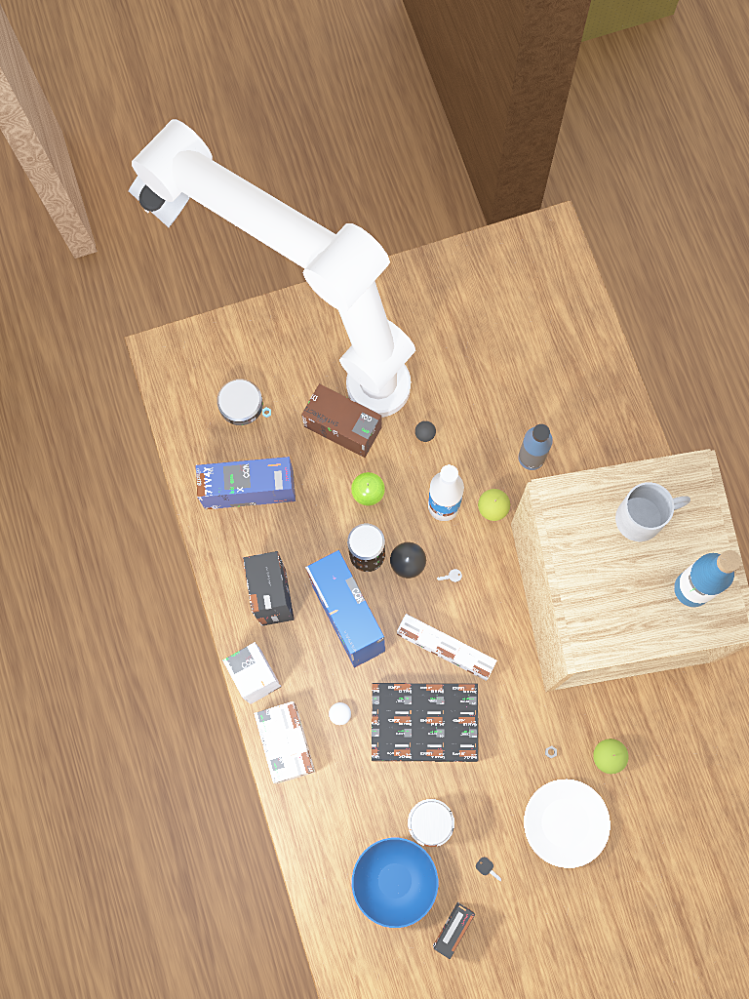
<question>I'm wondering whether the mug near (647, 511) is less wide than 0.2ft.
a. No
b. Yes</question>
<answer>a</answer>
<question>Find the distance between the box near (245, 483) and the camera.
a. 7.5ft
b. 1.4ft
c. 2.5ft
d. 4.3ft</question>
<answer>a</answer>
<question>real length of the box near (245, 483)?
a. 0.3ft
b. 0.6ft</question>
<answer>b</answer>
